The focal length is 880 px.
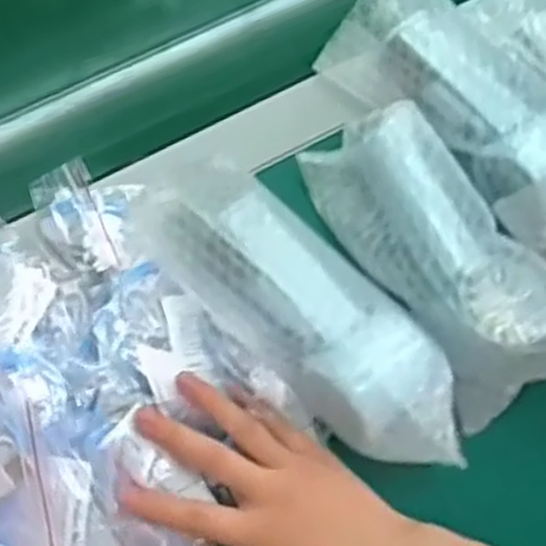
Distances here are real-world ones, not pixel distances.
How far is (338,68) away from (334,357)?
20.1cm

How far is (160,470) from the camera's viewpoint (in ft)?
1.608

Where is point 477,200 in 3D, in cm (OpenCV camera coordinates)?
(11.6, -4.3, 52.7)

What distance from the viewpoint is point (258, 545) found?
477mm

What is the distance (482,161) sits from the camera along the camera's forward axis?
0.569m

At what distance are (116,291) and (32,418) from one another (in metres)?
0.093

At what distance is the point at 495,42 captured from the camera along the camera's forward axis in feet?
1.852

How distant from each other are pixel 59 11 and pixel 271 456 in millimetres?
544

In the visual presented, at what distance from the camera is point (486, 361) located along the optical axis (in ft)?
1.711

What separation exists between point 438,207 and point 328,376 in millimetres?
115

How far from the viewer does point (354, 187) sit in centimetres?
56.0

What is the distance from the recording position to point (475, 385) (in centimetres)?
54.2

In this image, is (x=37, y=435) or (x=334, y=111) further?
(x=334, y=111)

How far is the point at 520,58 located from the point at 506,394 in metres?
0.204

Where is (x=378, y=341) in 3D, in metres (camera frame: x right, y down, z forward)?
(0.054, 0.035, 0.484)

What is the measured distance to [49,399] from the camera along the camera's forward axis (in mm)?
459

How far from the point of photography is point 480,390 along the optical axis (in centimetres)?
54.4

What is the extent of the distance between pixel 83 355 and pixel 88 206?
3.61 inches

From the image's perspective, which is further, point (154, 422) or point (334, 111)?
point (334, 111)

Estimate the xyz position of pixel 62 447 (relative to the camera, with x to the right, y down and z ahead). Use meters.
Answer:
(-0.110, 0.090, 0.460)
